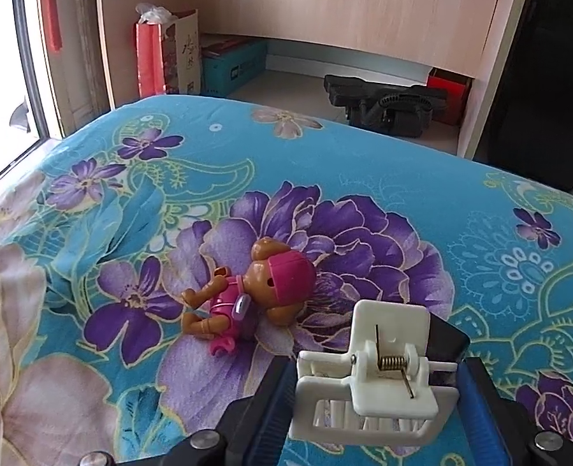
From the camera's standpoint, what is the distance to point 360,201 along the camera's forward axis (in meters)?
0.305

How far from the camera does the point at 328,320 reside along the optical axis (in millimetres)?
228

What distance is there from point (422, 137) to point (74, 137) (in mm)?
1049

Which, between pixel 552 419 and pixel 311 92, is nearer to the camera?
pixel 552 419

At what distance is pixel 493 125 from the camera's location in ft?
3.687

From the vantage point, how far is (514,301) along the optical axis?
0.752 feet

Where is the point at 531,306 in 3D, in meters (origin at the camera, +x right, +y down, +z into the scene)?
(0.166, 0.049, 0.225)

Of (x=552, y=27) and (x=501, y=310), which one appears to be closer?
(x=501, y=310)

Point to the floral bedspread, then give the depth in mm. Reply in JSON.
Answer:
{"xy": [46, 355], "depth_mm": 202}

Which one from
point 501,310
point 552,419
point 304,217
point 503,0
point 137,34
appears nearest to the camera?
point 552,419

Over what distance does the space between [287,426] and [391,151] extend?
31.1 cm

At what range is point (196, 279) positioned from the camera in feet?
0.810

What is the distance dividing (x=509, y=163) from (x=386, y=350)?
1.255 meters

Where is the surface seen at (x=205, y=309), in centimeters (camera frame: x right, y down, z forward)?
(-4.9, 4.4, 22.8)

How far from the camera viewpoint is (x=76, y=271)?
0.779 ft

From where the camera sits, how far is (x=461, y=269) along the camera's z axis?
252mm

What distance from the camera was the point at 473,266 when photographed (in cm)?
25.3

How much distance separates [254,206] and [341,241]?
74 mm
